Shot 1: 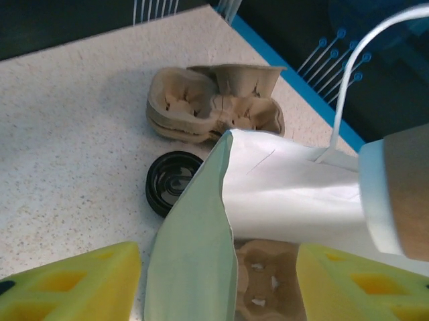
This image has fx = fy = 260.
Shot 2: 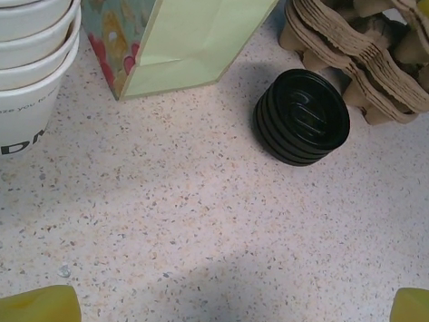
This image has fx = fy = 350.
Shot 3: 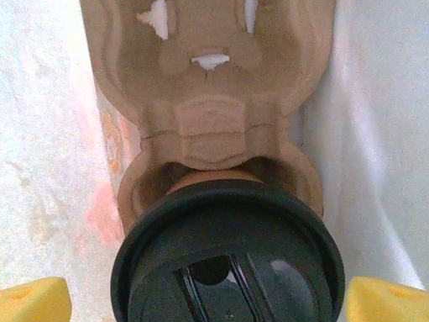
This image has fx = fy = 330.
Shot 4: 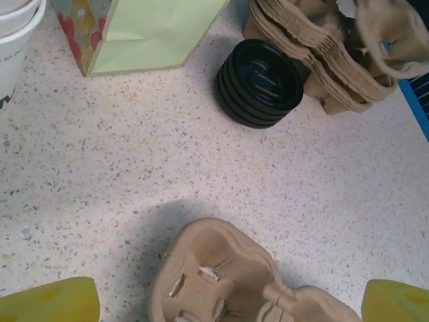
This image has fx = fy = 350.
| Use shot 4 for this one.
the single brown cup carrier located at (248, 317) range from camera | 10.8 inches |
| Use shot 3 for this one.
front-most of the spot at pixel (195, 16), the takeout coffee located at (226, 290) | the takeout coffee located at (226, 290) |
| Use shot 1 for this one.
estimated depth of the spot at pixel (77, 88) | 16.6 inches |
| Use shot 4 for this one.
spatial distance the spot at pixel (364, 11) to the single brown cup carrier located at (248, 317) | 13.8 inches |
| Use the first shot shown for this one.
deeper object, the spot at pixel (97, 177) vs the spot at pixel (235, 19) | the spot at pixel (235, 19) |
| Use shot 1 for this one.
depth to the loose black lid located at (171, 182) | 14.2 inches |
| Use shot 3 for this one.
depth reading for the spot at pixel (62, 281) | 3.4 inches |
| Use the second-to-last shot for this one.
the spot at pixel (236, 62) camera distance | 6.7 inches |
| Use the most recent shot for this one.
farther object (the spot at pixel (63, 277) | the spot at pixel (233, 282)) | the spot at pixel (233, 282) |
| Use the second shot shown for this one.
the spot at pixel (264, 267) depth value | 12.3 inches |
